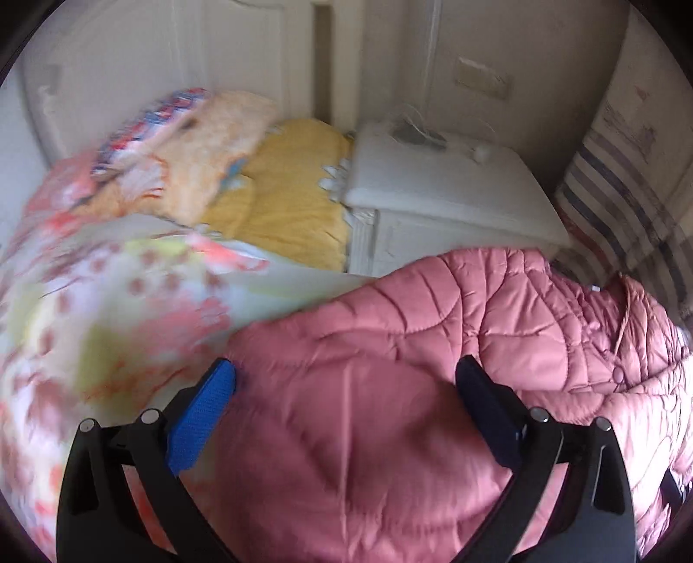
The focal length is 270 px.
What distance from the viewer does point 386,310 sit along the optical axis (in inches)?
5.21

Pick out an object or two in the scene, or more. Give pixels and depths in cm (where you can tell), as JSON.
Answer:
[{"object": "yellow blanket", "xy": [286, 195], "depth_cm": 49.2}, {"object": "white nightstand", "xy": [433, 182], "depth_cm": 51.0}, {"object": "jacket", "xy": [433, 347], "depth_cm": 12.1}, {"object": "floral bedsheet", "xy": [108, 303]}]

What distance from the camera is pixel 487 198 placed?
0.495 metres

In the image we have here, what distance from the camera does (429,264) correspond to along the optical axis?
161 millimetres

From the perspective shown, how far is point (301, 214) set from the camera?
48.2 centimetres

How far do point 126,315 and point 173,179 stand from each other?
1.275ft

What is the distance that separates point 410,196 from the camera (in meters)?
0.476

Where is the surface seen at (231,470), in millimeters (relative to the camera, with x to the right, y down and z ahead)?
(-46, 75, 81)

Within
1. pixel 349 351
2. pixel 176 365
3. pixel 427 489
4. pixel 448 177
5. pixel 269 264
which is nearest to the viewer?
pixel 427 489

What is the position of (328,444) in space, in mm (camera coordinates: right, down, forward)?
(-6, 59, 86)

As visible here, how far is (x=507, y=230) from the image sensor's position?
470mm

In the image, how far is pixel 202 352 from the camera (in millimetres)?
148

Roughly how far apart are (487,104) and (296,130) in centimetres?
56.0

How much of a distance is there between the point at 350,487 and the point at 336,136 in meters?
0.707

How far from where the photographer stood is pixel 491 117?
597mm

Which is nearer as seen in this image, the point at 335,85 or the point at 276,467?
the point at 276,467

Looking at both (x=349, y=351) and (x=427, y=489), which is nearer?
(x=427, y=489)

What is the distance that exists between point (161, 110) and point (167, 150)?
13.0 cm
